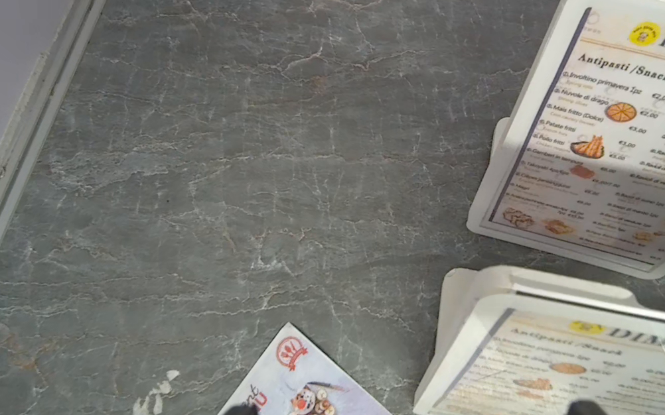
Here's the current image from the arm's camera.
Input: the depth at point x=113, y=275 (cm)? Number only.
Output: 39.5
Input: What depth does the camera see point x=16, y=345 at (cm)? Number only.
Output: 38.9
Input: Is point x=625, y=39 in front of point x=228, y=85, as seen from the camera? (Y/N)
Output: Y
Input: Looking at this photo, what's the depth of point x=560, y=22 (cm)? Number only.
Output: 20.3
Input: What depth does the camera see point x=251, y=111 at (cm)? Number only.
Output: 42.3
Input: I want to know how far point x=283, y=298 is from the camera. Use cm. Number only.
Output: 37.7
